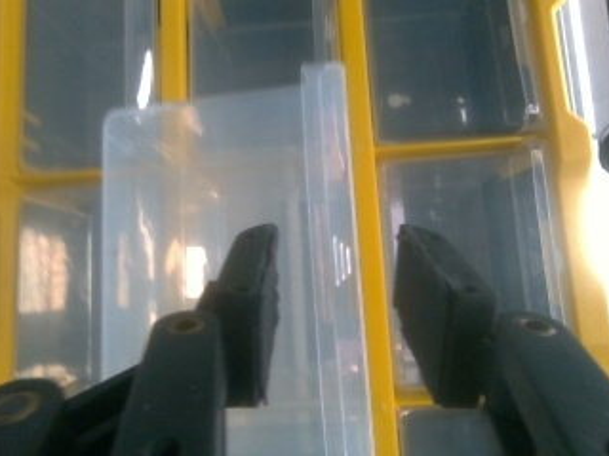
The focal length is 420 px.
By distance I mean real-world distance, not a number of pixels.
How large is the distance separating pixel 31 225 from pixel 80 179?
3.7 centimetres

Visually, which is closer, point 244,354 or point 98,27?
point 244,354

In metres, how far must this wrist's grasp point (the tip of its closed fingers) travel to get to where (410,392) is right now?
0.117

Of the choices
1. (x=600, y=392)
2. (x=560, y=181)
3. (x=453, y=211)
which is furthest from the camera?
(x=453, y=211)

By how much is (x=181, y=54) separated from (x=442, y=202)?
0.156m

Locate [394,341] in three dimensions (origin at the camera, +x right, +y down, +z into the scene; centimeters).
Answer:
(4.3, 5.4, 19.9)

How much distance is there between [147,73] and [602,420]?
0.735 ft

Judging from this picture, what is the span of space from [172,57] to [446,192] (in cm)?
15.8

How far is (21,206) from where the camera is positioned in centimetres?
21.7

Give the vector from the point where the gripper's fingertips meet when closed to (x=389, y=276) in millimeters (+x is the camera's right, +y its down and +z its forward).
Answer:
(34, 17, 89)

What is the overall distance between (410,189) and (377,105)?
0.046 m

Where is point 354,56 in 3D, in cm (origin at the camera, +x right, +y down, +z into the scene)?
(2.5, -8.7, 20.7)

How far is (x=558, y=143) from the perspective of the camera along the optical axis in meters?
0.189

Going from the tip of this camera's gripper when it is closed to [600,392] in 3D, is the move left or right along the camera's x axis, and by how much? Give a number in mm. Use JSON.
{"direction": "right", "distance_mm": 33}

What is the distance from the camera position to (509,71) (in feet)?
0.679

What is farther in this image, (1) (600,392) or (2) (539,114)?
(2) (539,114)

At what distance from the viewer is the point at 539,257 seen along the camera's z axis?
7.63 inches

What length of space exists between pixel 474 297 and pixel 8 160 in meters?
0.237

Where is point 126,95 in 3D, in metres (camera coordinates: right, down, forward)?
(-0.089, -0.066, 0.204)

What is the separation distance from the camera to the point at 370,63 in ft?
0.710

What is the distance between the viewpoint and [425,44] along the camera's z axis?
22.4cm

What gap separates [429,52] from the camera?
8.78 inches

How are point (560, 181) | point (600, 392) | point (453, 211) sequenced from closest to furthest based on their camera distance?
point (600, 392) < point (560, 181) < point (453, 211)

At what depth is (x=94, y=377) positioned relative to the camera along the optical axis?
20.7 cm

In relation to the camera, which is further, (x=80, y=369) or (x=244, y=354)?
(x=80, y=369)

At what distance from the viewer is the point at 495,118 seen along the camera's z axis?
20.7 cm

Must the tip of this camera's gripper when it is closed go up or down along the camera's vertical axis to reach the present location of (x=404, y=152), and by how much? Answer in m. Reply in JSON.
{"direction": "up", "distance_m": 0.044}
